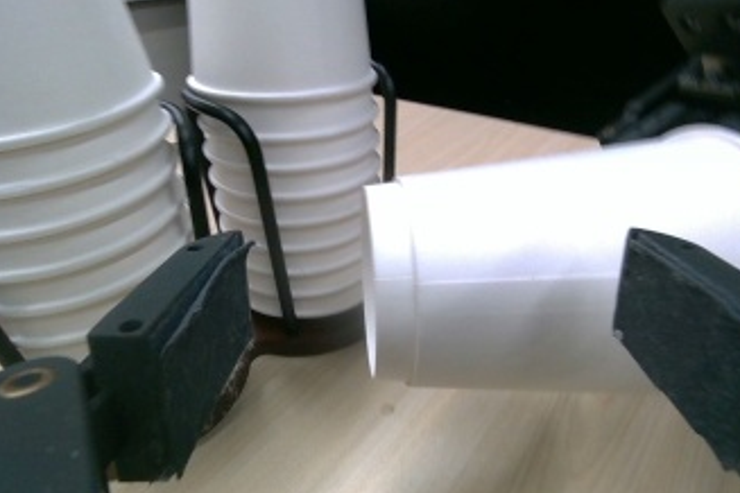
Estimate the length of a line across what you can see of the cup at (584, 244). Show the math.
True span ≈ 6.6 cm
Opposite edges: (568, 155), (610, 389)
Apparent span = √((610 − 568)² + (389 − 155)²) = 238 px
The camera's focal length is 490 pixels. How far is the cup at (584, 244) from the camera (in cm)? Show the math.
Depth = focal length × true span ÷ apparent span = 490 × 6.6 ÷ 238 = 13.6 cm
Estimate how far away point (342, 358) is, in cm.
25.7
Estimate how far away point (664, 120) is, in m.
0.203
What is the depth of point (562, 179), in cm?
13.3
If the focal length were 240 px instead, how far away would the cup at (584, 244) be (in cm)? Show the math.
Depth = focal length × true span ÷ apparent span = 240 × 6.6 ÷ 238 = 6.7 cm
